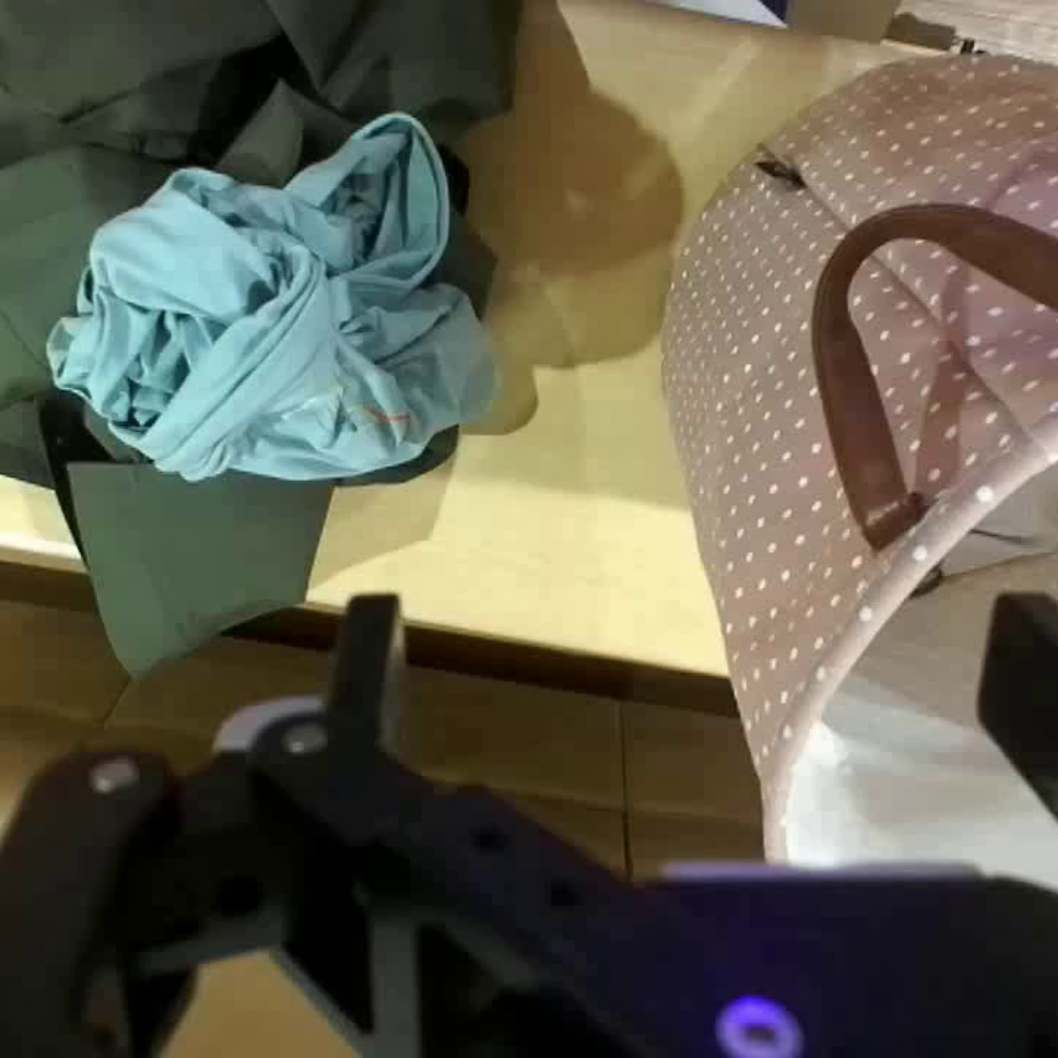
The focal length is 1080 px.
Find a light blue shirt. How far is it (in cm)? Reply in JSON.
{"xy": [260, 347], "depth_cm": 51.8}
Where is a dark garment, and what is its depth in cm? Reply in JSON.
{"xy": [122, 90], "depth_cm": 59.8}
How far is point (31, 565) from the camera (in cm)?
147.4
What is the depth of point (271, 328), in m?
0.519
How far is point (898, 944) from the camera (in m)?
0.089
